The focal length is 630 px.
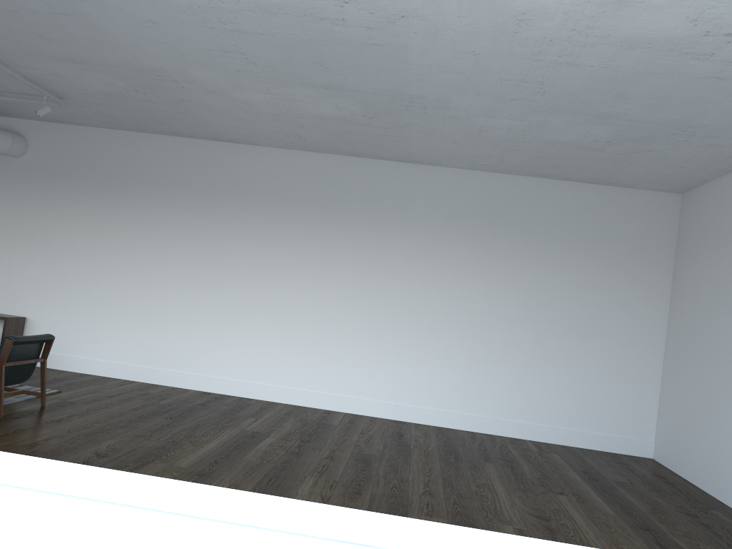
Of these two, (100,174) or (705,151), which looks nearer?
(705,151)

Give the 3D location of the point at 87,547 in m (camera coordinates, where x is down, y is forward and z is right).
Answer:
(1.08, 2.51, -1.10)

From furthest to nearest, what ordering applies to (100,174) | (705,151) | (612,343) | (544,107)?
1. (100,174)
2. (612,343)
3. (705,151)
4. (544,107)

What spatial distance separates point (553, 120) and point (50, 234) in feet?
21.3

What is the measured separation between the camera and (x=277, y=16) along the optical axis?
430cm

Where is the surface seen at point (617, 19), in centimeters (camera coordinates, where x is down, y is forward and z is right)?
(-149, 372, 148)

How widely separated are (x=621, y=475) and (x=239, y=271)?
16.4 ft

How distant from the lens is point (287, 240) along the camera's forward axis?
811 centimetres

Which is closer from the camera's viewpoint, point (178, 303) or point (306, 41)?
point (306, 41)

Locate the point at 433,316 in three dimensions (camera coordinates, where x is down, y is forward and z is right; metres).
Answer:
(0.52, 7.91, 0.84)

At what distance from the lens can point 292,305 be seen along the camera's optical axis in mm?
8061

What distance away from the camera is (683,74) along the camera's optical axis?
4350mm

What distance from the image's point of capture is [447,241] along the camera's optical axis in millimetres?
7946

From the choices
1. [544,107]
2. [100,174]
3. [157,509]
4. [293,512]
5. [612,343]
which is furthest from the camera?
[100,174]

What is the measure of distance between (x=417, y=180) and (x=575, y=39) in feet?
13.3

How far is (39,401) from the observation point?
6251 millimetres

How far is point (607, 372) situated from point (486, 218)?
2.38 meters

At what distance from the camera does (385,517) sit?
93.6 inches

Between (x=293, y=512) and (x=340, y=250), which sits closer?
(x=293, y=512)

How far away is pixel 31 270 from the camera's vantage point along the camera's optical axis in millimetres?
8369

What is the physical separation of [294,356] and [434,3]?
203 inches

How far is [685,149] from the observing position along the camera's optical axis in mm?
5996

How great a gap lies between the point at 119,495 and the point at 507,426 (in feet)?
20.3
